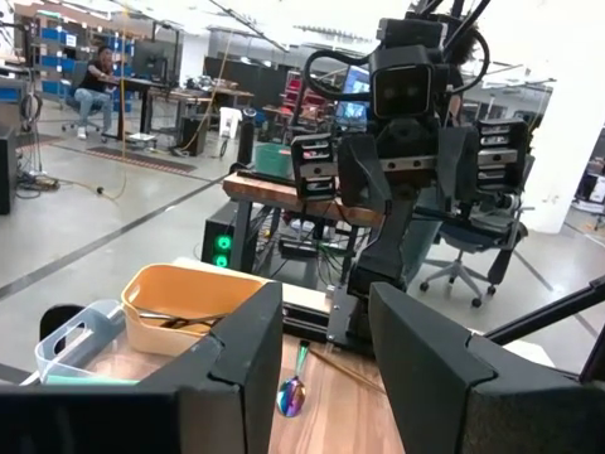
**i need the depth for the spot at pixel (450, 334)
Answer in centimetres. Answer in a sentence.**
The spot at pixel (450, 334) sits about 7.5 cm away.

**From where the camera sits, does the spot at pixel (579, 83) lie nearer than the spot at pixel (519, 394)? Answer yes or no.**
No

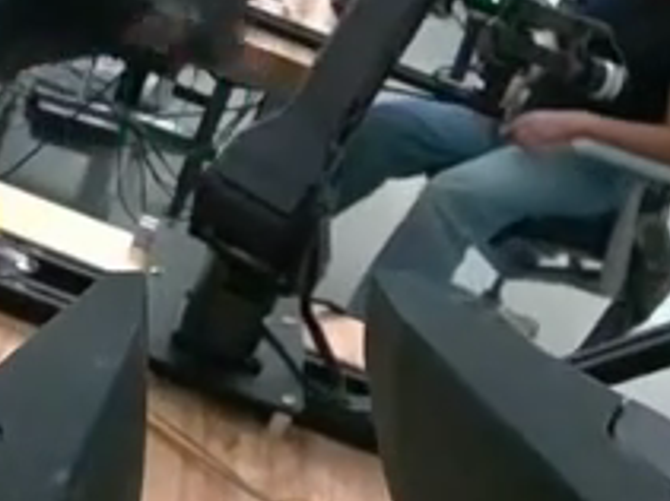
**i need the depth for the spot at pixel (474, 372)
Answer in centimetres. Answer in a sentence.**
The spot at pixel (474, 372) sits about 8.5 cm away.

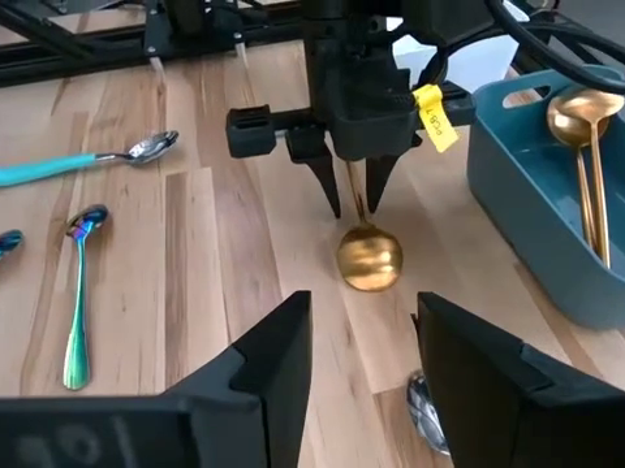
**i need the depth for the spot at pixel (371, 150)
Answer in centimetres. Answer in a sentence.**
The spot at pixel (371, 150) sits about 25.6 cm away.

